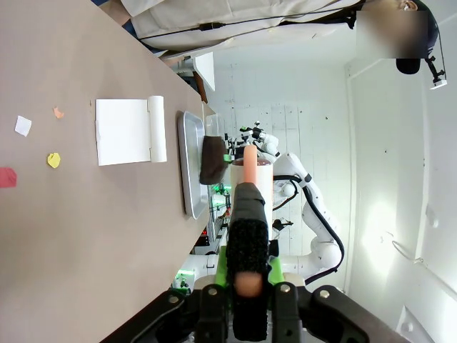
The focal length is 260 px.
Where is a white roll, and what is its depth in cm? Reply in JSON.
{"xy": [158, 150], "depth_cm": 40.0}
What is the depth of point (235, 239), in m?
0.109
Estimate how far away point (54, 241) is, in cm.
25.0
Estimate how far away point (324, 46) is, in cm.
300.4
